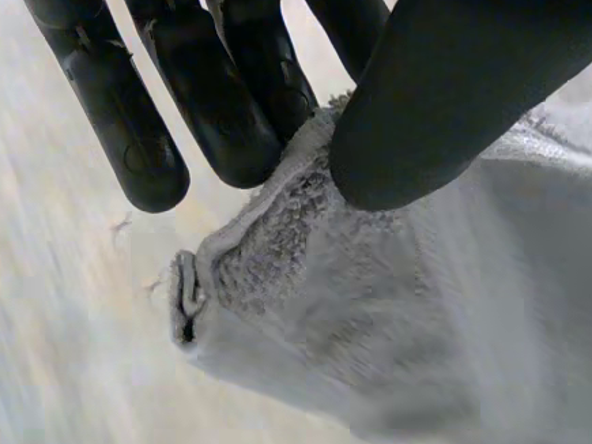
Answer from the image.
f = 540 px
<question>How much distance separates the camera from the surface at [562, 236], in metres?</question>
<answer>The surface at [562, 236] sits about 0.552 metres away.</answer>
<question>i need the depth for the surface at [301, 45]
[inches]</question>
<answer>Approximately 23.1 inches.</answer>
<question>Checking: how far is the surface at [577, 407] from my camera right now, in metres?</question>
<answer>Depth: 0.526 metres.</answer>
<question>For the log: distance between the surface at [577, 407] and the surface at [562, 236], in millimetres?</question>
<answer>Just about 170 millimetres.</answer>
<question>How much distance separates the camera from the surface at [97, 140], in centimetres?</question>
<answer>It's about 54.4 centimetres away.</answer>
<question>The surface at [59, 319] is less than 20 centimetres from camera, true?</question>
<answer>No.</answer>
